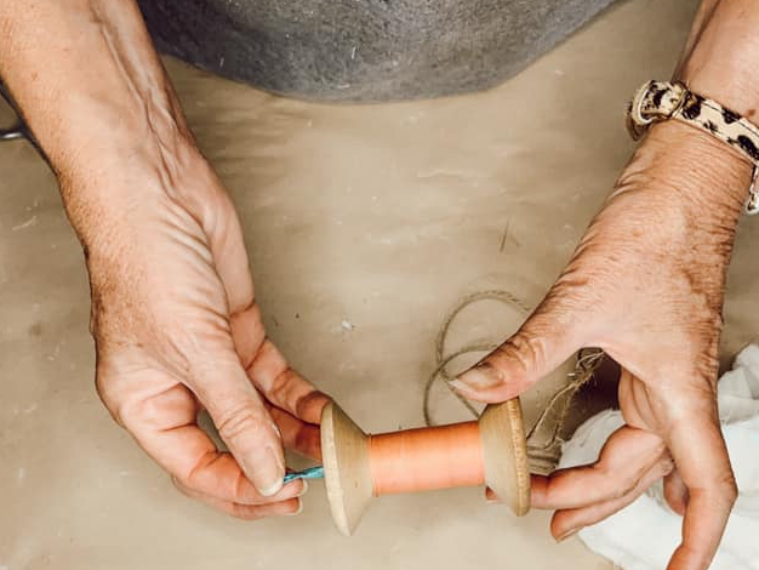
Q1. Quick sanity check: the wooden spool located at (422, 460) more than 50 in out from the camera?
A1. Nope.

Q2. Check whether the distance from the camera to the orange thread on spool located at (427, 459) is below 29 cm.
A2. Nope.

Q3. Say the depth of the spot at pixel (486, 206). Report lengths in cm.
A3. ~70.9 cm.

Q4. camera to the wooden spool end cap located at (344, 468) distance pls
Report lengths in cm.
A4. ~54.0 cm.

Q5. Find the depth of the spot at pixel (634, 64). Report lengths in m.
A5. ~0.727 m.

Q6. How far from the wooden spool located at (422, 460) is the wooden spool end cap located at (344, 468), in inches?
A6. ~1.4 in.

